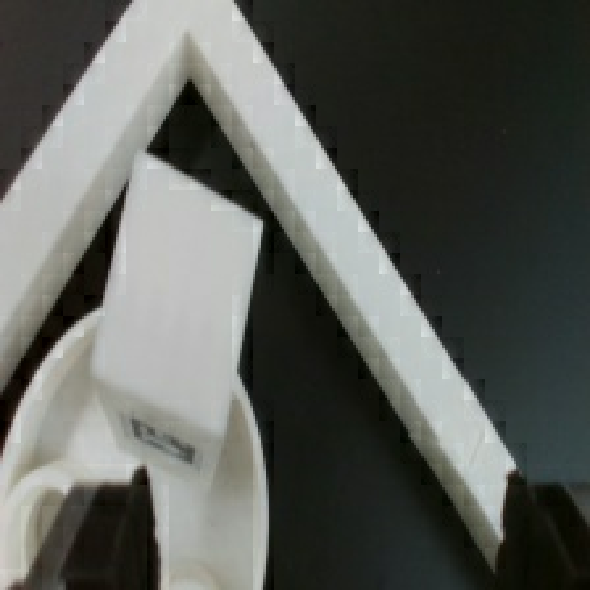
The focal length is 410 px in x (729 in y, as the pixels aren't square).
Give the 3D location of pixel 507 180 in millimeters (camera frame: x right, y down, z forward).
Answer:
(121, -36, 243)

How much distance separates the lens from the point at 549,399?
239 millimetres

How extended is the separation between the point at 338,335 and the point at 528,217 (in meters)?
0.124

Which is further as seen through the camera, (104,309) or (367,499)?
(367,499)

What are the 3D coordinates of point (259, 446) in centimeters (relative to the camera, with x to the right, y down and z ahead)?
(-1.6, 3.6, 17.1)

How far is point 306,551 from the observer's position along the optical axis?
7.99 inches

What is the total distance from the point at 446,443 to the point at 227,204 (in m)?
0.125

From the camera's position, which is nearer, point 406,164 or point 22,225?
point 22,225

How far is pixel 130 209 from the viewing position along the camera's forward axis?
0.109 m

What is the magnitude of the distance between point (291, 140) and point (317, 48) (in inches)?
2.13

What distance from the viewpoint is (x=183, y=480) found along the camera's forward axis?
17.7cm

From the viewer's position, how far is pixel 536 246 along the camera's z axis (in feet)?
0.802

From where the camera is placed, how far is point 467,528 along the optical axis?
0.727ft

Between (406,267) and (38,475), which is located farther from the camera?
(406,267)

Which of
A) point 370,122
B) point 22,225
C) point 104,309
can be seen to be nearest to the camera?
point 104,309

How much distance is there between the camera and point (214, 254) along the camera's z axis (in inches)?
4.46

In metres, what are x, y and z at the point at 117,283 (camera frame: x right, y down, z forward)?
(-0.047, -0.001, 0.107)

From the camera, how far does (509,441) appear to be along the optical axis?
23.2cm

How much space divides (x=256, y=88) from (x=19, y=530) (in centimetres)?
13.7

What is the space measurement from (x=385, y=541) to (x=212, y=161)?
0.455ft

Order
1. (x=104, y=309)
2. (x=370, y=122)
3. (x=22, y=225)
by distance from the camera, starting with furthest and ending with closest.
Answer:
(x=370, y=122) → (x=22, y=225) → (x=104, y=309)

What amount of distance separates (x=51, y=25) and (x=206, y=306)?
14.4cm

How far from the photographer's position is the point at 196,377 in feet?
0.359
